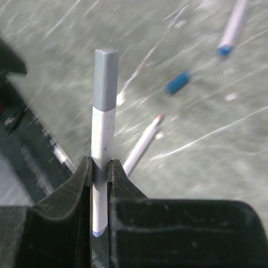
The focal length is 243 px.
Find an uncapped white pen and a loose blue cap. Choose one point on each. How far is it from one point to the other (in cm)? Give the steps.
Uncapped white pen: pixel (141, 146), depth: about 31.9 cm
Loose blue cap: pixel (177, 82), depth: about 29.3 cm
Difference across the image: about 9.0 cm
Depth difference = 31.9 - 29.3 = 2.6 cm
Straight-line distance = sqrt(difference across the image^2 + depth difference^2) = sqrt(9.0^2 + 2.6^2) = 9.4 cm
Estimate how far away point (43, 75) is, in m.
0.434
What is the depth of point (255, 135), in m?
0.254
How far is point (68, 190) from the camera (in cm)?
9.3
